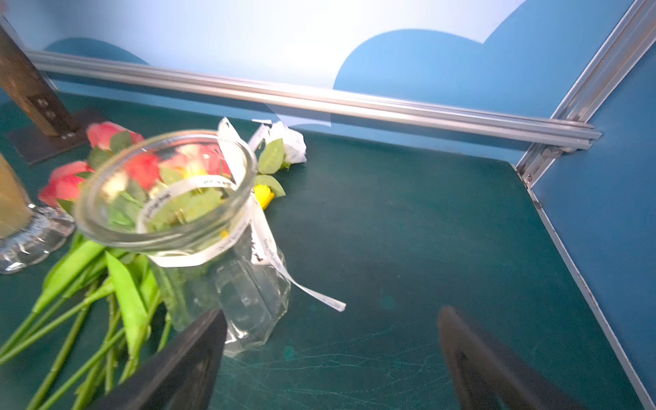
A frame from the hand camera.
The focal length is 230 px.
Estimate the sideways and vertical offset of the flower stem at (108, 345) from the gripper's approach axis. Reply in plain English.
It's 21.1 centimeters left and 13.0 centimeters down in the gripper's frame.
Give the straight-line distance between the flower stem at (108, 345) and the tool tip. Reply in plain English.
About 25.8 centimeters.
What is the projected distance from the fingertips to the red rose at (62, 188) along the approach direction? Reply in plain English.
22.1 centimeters in the pointing direction.
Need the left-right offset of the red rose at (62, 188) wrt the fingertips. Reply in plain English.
Close to 36.8 centimeters left.
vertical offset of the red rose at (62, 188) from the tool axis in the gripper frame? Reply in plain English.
For the arm to point straight at the red rose at (62, 188), its up/down shift in the gripper's frame is 4.6 centimeters down.
